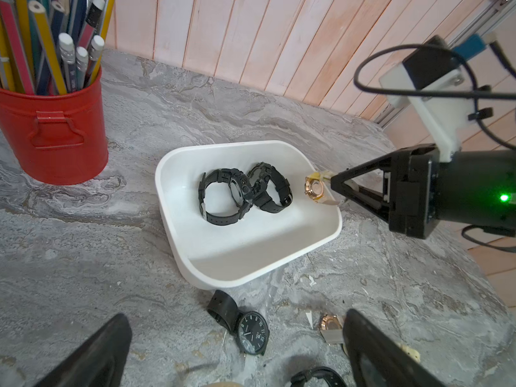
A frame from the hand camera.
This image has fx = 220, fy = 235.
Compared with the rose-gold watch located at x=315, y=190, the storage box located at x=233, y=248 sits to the left in the photo.
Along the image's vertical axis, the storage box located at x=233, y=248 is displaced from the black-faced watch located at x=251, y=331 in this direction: up.
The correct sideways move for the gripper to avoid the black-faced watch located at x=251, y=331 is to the left.
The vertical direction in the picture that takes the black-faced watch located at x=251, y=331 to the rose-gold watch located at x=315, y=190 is up.
